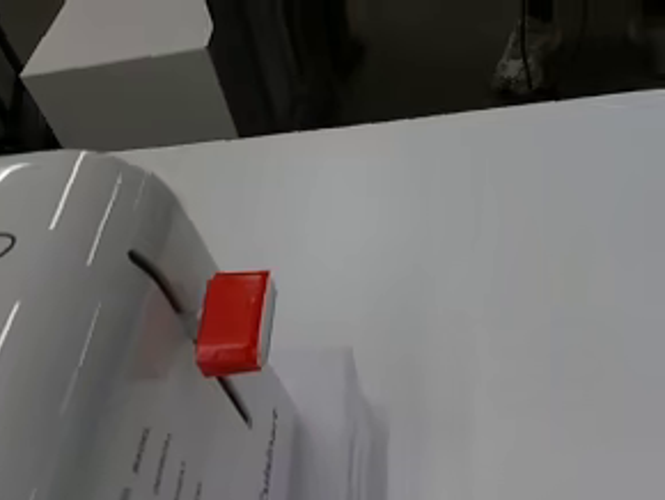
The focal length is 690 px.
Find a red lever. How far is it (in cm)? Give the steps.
Pixel: (237, 322)
Edge pixels: (201, 319), (269, 327)
Size in the image = sqrt((269 - 201)^2 + (327 - 319)^2) = 68 px
True size: about 2.2 cm
Depth = focal length * true size / size in the image = 690 * 2.2 / 68 = 22.3 cm
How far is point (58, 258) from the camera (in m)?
0.19
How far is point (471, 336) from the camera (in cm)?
42.8
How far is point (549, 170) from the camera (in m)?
0.50
